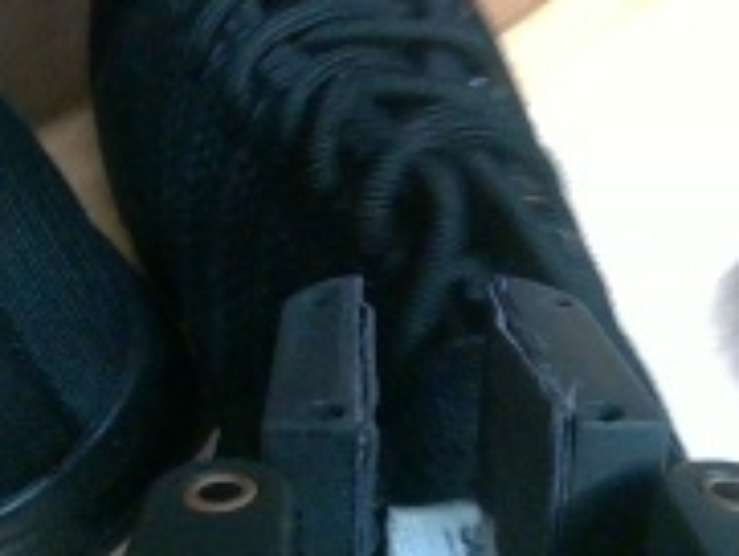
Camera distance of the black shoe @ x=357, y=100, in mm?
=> It's 162 mm away.
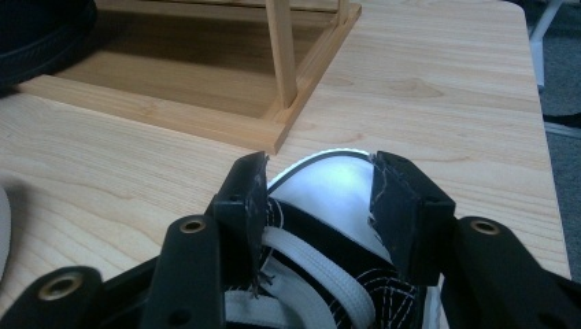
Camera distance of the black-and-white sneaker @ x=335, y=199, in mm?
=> It's 101 mm away.
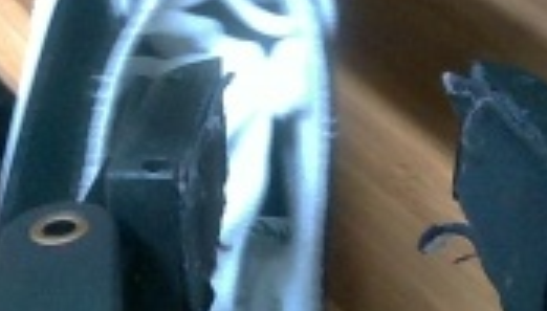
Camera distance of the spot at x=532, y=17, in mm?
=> It's 275 mm away.
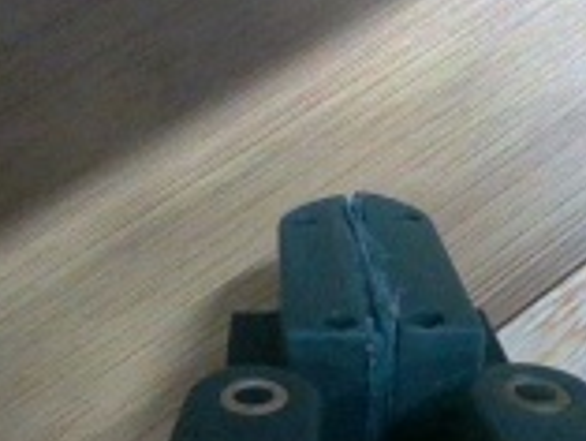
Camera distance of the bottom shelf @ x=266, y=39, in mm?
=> It's 146 mm away.
